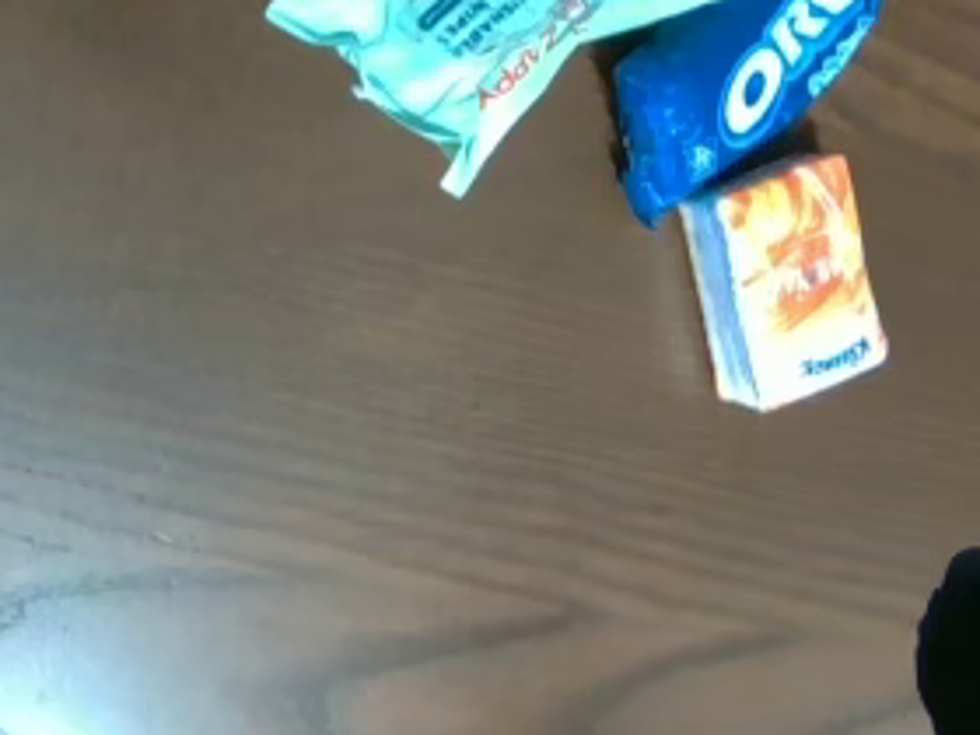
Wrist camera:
Moving the orange box at (x=775, y=243) the greatest distance sideways to touch a side border, which border, left or right, would it touch?
left

Would a gripper entering from the left border of the photo reach the orange box at (x=775, y=243) sooner than one entering from the right border?
no

